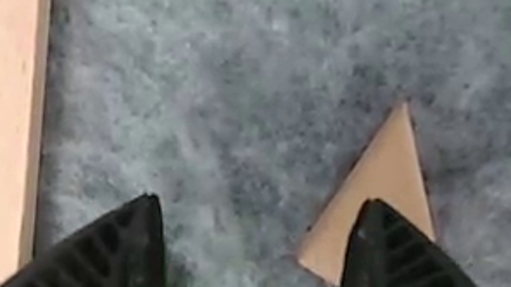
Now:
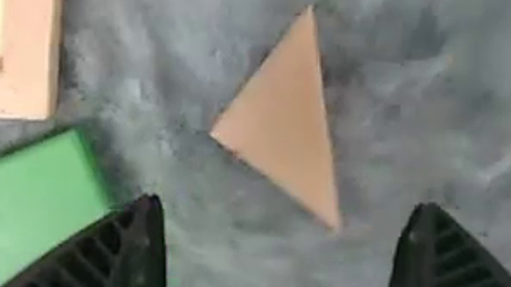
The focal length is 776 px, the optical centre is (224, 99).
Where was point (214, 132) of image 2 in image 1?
[302, 256]
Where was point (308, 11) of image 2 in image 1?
[401, 104]
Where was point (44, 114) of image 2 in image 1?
hidden
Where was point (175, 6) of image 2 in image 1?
[243, 114]
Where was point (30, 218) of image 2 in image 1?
out of view
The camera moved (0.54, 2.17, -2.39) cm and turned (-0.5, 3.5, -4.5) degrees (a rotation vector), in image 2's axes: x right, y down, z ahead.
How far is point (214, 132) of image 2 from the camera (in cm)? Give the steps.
In image 1: (302, 256)
Lens distortion: small
Corrected for the turn = (302, 256) rotated by (0.5, -3.5, 4.5) degrees = (242, 252)
Parallax in y = 252 - 132 = 120 px
Pixels from centre = 252 - 99 = 153 px
Depth = (focal length · move down - pixels from centre · move ahead) / parallax = (776 · 2.17 - 153 · (-2.39)) / 120 = (1683.92 - (-365.67)) / 120 = 2049.59 / 120 = 17.1 cm
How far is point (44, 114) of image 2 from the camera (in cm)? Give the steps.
In image 1: hidden, so can't triangulate
Depth ≈ 15.9 cm
